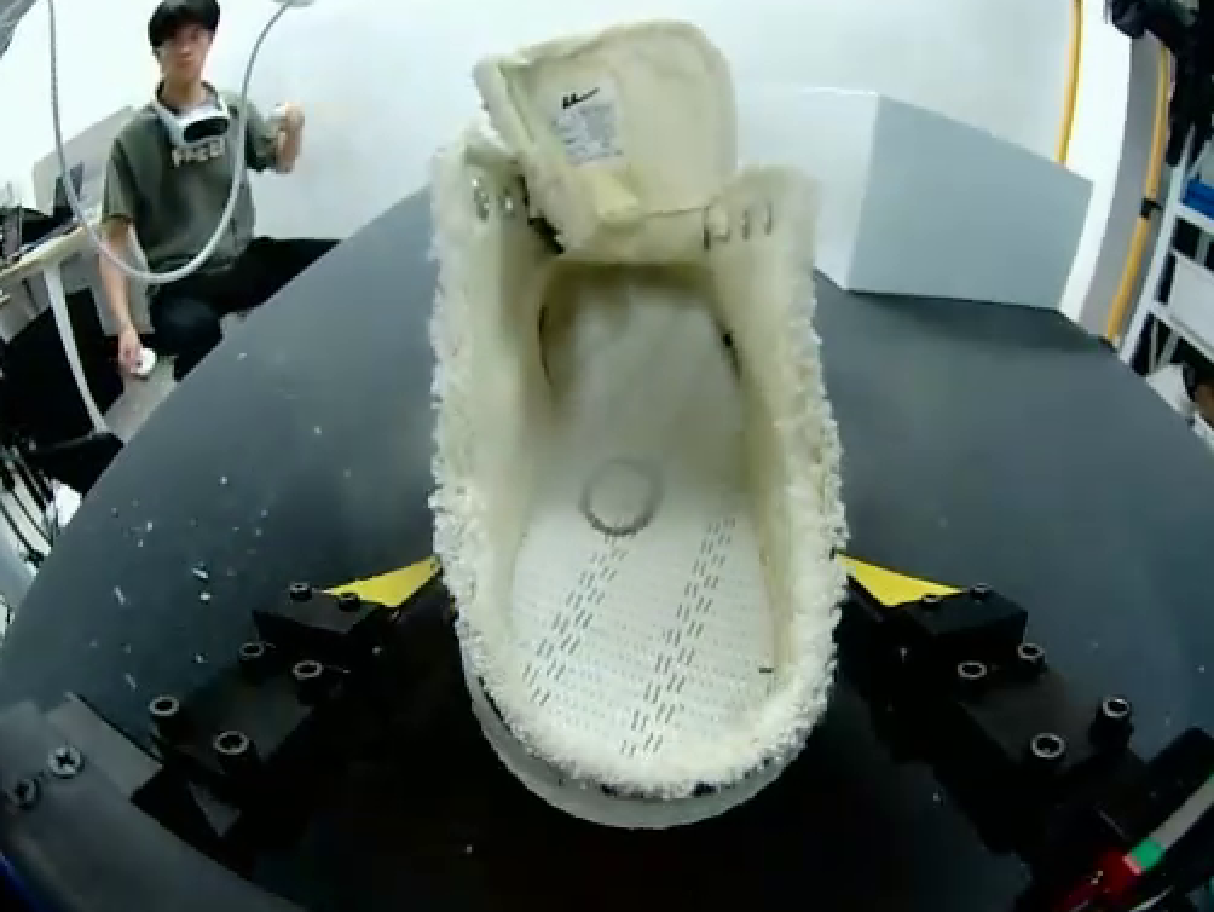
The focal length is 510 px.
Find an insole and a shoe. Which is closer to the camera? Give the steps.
Insole: at (639, 603), depth ≈ 11.2 cm
Shoe: at (639, 530), depth ≈ 13.2 cm
Depths: 11.2 < 13.2
Closer: insole
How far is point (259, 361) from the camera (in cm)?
20.6
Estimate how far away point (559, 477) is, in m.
0.147
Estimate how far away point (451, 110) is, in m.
1.287
